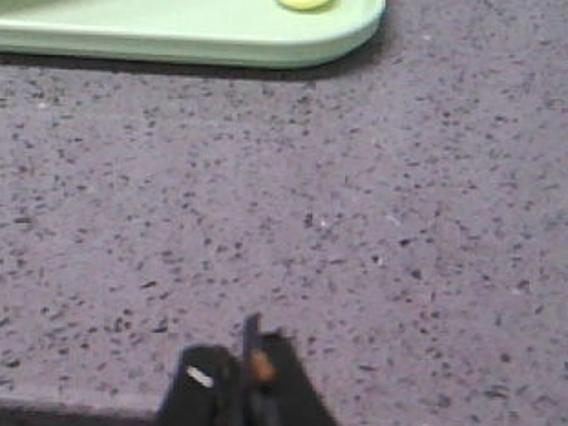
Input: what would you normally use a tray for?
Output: it's for holding or carrying things like food or small items.
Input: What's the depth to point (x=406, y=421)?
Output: Roughly 7 inches
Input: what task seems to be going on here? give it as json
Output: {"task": "unclear, maybe moving something to or from the tray", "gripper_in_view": true}
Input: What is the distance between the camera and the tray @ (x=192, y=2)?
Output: Roughly 12 inches
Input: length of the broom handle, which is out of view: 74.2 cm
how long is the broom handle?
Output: 74.2 cm
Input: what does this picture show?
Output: a speckled grey-purple countertop with part of a pale green tray at the top and a dark, blurry gripper at the bottom edge.
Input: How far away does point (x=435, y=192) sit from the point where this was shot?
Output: Roughly 9 inches
